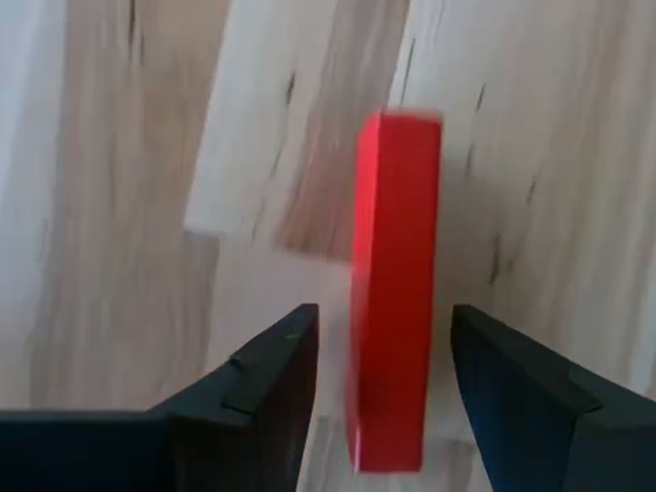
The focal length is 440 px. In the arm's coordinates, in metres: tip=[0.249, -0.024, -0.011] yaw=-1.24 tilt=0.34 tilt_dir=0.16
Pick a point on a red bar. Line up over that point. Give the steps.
Red bar: at (394, 295)
Where the gripper would land: (393, 327)
Gap right in the picture ≈ -0.003 m
Gap up in the picture ≈ 0.010 m
Picture right, in the arm's axes = (cos(yaw), sin(yaw)) = (cos(-1.24), sin(-1.24)) = (0.325, -0.946)
Picture up, in the arm's axes = (-sin(yaw), cos(yaw)) = (0.946, 0.325)
Move = gap right × picture right + gap up × picture up = -0.003 × (0.325, -0.946) + 0.010 × (0.946, 0.325) = (0.008, 0.006) m
New position = tip + move = (0.249, -0.024) + (0.008, 0.006) = (0.257, -0.018) m
Distance to move = √(0.008² + 0.006²) = 0.010 m
Lined up before moving (within 0.02 m)? 0.010 < 0.02, so yes
